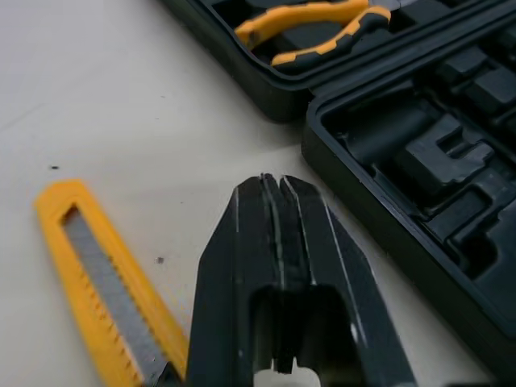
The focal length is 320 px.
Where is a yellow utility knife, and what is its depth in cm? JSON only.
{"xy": [105, 294], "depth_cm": 12.3}
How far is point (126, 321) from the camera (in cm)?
11.6
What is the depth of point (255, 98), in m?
0.174
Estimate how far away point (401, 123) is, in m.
0.156
